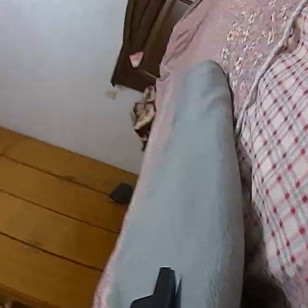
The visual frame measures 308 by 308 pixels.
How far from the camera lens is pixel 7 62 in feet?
9.406

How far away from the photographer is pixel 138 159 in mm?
3192

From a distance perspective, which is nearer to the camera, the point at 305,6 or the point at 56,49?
the point at 305,6

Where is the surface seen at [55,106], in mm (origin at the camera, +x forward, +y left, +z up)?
(3046, 1137, 582)

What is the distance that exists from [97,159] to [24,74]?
1.394 meters

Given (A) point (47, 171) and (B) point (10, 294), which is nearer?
(B) point (10, 294)

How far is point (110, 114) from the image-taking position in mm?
2994

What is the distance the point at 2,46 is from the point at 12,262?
94.28 inches

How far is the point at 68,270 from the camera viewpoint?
2051 millimetres

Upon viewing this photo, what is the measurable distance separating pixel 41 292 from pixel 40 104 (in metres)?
2.086

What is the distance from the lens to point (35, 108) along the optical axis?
10.148ft

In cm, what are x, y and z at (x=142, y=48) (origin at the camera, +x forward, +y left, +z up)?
(251.7, 14.0, 100.9)

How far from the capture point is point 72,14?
2.512m

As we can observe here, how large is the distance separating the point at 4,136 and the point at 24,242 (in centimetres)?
157.0

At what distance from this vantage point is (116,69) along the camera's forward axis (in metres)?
2.668

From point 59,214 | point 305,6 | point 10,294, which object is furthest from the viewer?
point 59,214

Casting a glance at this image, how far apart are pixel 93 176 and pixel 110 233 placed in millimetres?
756

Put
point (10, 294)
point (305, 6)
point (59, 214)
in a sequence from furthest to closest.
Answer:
1. point (59, 214)
2. point (10, 294)
3. point (305, 6)

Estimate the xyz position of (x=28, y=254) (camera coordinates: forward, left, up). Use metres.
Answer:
(2.048, 1.077, -0.775)

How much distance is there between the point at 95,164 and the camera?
317.0cm

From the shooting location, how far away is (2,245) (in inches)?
79.31

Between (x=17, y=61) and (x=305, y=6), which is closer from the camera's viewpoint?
(x=305, y=6)

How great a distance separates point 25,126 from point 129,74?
4.934 ft
